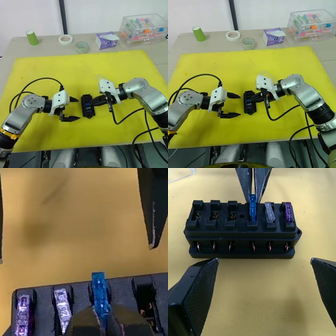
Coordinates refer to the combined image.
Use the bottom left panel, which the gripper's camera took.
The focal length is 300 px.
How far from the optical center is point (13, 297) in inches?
4.72

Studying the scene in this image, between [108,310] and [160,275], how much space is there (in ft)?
0.110

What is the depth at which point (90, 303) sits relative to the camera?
0.116m

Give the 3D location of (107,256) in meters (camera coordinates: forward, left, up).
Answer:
(0.161, -0.012, -0.003)

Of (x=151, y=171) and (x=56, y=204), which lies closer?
(x=151, y=171)

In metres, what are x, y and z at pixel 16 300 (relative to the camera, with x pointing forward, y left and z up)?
(0.119, 0.027, -0.019)

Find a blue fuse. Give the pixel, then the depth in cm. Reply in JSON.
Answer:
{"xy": [97, 291], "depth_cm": 10.9}

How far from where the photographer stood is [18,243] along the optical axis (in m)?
0.173

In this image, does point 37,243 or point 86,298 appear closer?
point 86,298

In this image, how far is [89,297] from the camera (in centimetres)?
11.7

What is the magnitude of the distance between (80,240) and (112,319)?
86 millimetres

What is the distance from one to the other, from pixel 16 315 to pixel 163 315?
5.5 centimetres

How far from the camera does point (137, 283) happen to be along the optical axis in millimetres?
117

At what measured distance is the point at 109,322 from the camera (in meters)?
0.091

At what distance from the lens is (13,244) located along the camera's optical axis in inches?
6.80

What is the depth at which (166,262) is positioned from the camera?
6.10 inches
